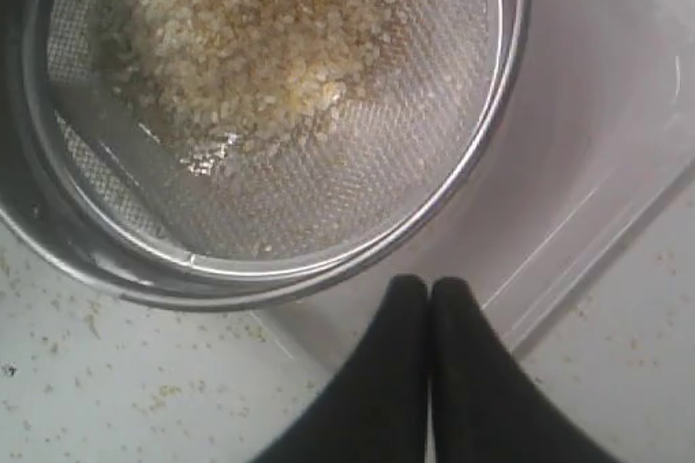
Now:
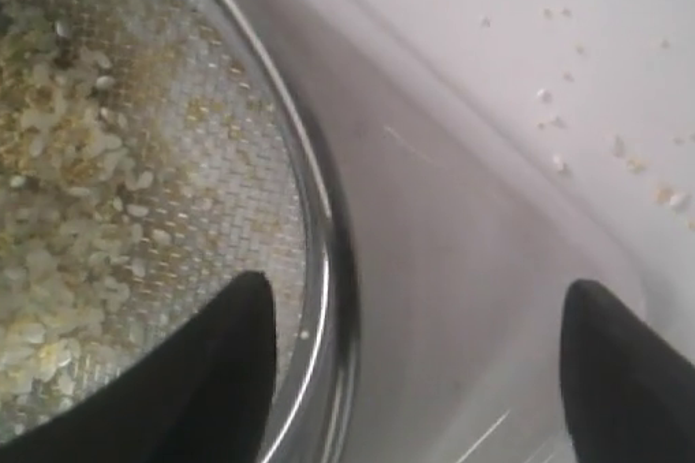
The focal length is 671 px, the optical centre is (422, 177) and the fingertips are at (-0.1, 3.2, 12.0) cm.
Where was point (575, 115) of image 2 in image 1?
out of view
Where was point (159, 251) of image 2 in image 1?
[399, 27]
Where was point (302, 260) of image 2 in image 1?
[481, 45]
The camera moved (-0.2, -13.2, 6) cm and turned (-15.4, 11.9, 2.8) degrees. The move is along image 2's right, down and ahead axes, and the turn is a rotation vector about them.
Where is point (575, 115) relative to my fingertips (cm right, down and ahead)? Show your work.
Match in image 1: out of view, so can't triangulate
Depth ~ 16.1 cm
Right of the camera = (x - centre x) * depth / focal length = (575 - 422) * 16.1 / 671 = 3.7 cm
Down from the camera = (y - centre y) * depth / focal length = (115 - 177) * 16.1 / 671 = -1.5 cm
Offset = (right, down, depth) - fingertips = (3.7, -1.5, 16.1) - (-0.1, 3.2, 12.0) = (3.8, -4.7, 4.1) cm
Between the fingers? no
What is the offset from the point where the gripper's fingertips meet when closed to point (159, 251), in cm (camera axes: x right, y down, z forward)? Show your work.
Match in image 1: (399, 27)
Lens distortion: small
With the camera's turn undone = (399, 27) rotated by (15.4, -11.9, -2.8) degrees = (232, -184)
Disparity in y = -184 - 251 = -435 px
Pixels from centre = -184 - 177 = -361 px
Depth = (focal length * move down - pixels from centre * move ahead) / disparity = (671 * (-13.2) - (-361) * 6) / (-435) = (-8857.2 - (-2166)) / (-435) = -6691.2 / (-435) = 15.4 cm
Right of the camera = (x - centre x) * depth / focal length = (159 - 422) * 15.4 / 671 = -6.0 cm
Down from the camera = (y - centre y) * depth / focal length = (251 - 177) * 15.4 / 671 = 1.7 cm
Offset = (right, down, depth) - fingertips = (-6.0, 1.7, 15.4) - (-0.1, 3.2, 12.0) = (-5.9, -1.5, 3.4) cm
Between the fingers? no
